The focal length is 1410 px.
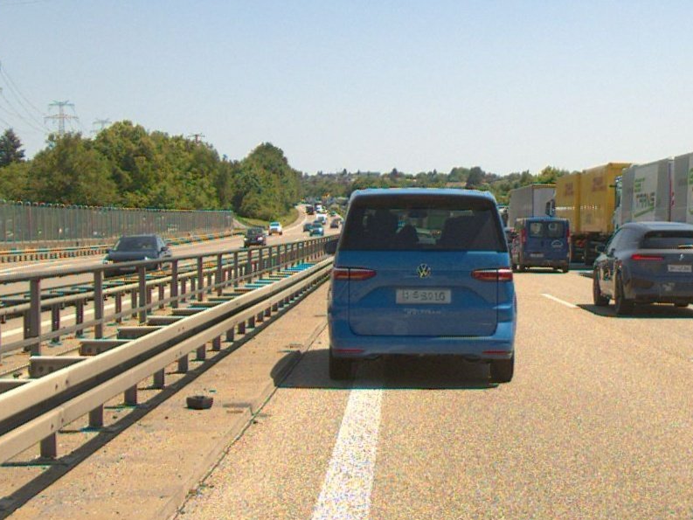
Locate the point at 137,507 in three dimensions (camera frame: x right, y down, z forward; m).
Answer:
(-1.07, 1.22, 7.38)

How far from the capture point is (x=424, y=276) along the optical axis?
13426 millimetres

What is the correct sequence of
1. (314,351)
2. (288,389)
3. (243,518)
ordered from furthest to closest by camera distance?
(314,351) > (288,389) > (243,518)

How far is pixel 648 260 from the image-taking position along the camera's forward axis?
25.4m

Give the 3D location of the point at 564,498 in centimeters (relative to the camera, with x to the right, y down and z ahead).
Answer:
(124, 130, 803)

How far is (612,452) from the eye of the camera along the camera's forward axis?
964 cm

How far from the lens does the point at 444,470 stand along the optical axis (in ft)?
29.6

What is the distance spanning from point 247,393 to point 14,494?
15.4 ft

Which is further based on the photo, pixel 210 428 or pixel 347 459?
pixel 210 428

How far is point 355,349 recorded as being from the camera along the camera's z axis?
43.8 ft

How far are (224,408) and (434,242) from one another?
3144mm

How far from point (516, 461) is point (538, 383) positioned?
486 cm

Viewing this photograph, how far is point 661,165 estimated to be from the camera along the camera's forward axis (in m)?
43.4

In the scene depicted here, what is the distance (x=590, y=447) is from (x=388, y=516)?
287 cm

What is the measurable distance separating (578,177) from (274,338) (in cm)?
4729

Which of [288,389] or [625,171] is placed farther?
[625,171]

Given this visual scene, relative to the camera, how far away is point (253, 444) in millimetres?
10020

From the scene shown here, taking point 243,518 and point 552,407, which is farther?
point 552,407

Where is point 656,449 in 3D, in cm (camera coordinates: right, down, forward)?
(216, 126, 973)

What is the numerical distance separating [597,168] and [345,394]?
46.5 metres

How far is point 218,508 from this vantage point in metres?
7.74

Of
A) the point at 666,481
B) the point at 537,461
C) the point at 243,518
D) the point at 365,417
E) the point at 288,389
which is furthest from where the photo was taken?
the point at 288,389

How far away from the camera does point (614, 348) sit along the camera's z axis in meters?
18.5
